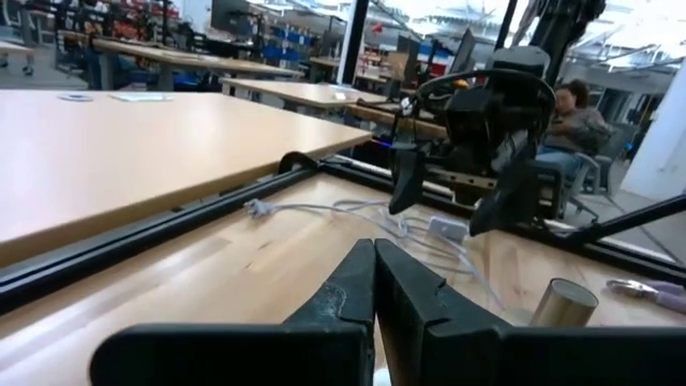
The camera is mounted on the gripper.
Check whether the distance from the camera to the point at 20,39 exceeds 3m. Format: JSON -> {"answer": true}
Check whether the distance from the camera to the point at 644,117 exceeds 7.7m. Format: JSON -> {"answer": false}
Check whether the distance from the camera to the point at 332,181 exceeds 0.4m. Format: JSON -> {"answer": true}
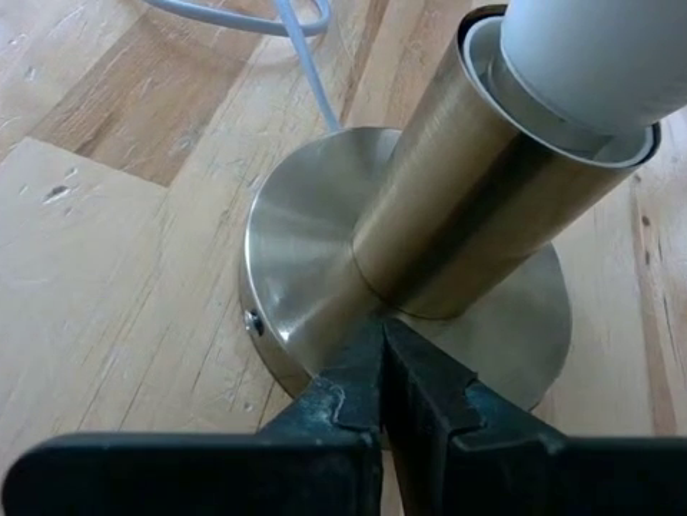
Check whether the distance from the camera to the point at 543,116 exceeds 0.12m. Format: JSON -> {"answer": false}
Check whether the distance from the camera to the point at 279,86 exceeds 0.4m. Format: JSON -> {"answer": false}
Check whether the distance from the camera to the point at 298,75 exceeds 0.08m. Format: JSON -> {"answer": true}
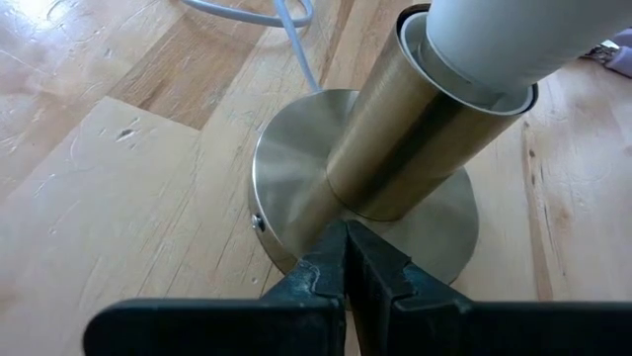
Check whether the distance from the camera to the point at 438,91 exceeds 0.03m. Format: JSON -> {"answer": true}
Check whether the distance from the camera to the point at 246,272 exceeds 0.075m. Format: JSON -> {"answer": true}
Check whether the distance from the camera to the point at 519,192 exceeds 0.4m. Format: JSON -> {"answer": false}
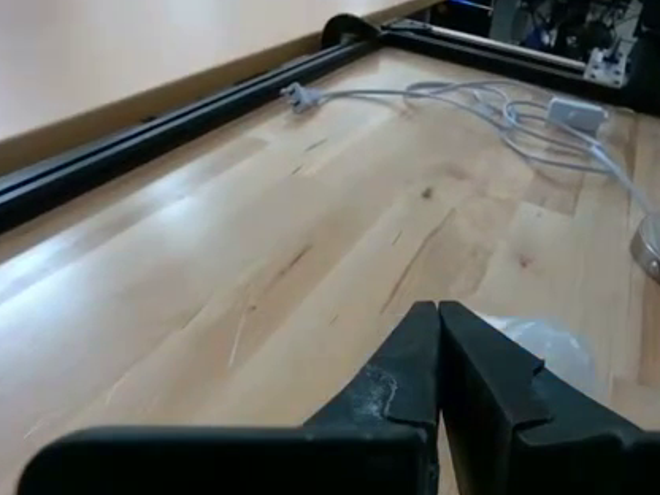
Check whether the distance from the camera to the point at 289,413 exceeds 0.42m. Format: JSON -> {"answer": false}
Check whether the distance from the camera to the point at 606,156 exceeds 0.9m. Format: JSON -> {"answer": false}
Check whether the distance from the camera to the point at 326,115 exceeds 1.2m. Format: JSON -> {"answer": false}
